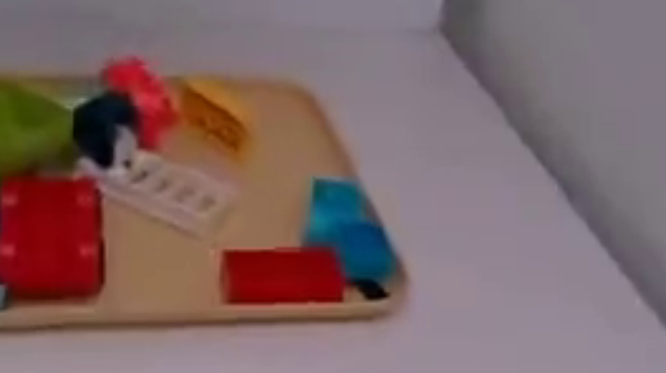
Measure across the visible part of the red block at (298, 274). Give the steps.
Actual size: about 6.7 cm
Edges: (222, 278), (341, 273)
Size in pixels = sqrt((341 - 222)^2 + (278 - 273)^2) = 119 px
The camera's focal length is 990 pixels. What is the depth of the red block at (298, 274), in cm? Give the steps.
Distance = focal length * actual size / size in pixels = 990 * 6.7 / 119 = 55.7 cm
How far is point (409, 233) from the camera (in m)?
0.633
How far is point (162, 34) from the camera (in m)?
0.821
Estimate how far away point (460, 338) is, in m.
0.557
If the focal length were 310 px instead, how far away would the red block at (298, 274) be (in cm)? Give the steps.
Distance = focal length * actual size / size in pixels = 310 * 6.7 / 119 = 17.5 cm
